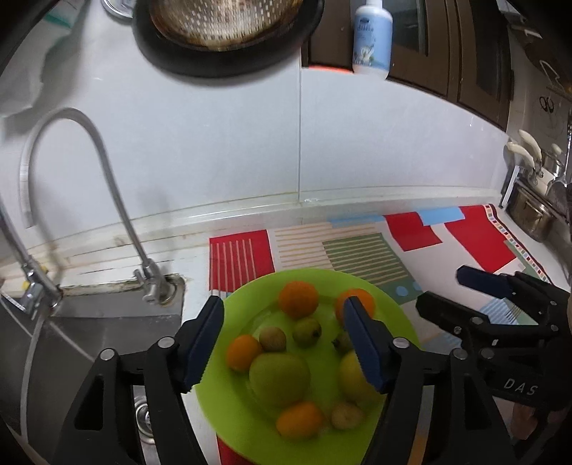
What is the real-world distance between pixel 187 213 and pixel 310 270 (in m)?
0.20

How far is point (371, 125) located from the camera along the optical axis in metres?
0.28

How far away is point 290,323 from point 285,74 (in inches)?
11.60

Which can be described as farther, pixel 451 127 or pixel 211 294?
pixel 451 127

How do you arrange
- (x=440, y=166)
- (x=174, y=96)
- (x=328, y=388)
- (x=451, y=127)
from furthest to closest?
(x=440, y=166), (x=451, y=127), (x=174, y=96), (x=328, y=388)

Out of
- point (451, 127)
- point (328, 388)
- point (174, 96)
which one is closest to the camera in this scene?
point (328, 388)

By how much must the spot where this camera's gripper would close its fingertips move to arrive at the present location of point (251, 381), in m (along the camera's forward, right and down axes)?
(0.015, -0.025, 0.072)

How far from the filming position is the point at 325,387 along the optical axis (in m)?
0.17

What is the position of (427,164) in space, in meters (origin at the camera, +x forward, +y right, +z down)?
(0.341, 0.279, -0.154)

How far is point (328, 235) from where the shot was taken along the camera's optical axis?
0.33m

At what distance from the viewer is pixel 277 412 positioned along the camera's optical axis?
149 mm

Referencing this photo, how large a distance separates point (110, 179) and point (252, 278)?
207 mm

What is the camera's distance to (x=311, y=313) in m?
0.22

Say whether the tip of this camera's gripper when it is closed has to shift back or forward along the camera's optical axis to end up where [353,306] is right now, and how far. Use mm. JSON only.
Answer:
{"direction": "back", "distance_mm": 35}

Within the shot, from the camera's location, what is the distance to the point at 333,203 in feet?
1.13

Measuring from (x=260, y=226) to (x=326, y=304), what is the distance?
15.8 centimetres

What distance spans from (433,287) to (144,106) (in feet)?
1.50

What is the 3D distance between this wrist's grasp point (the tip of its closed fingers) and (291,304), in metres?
0.09

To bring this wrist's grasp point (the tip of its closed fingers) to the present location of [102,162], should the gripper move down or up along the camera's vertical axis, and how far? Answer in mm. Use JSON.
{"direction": "up", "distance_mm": 111}

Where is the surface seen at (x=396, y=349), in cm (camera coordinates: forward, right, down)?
(6.5, 4.1, 3.9)

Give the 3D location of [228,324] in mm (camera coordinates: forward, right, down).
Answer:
(210, -56, 84)

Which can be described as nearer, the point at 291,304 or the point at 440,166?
the point at 291,304

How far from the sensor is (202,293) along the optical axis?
0.852 feet

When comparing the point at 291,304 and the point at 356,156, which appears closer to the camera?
the point at 291,304

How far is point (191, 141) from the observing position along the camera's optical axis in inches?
9.69

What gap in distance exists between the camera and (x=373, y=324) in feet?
0.27

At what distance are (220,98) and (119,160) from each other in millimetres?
164
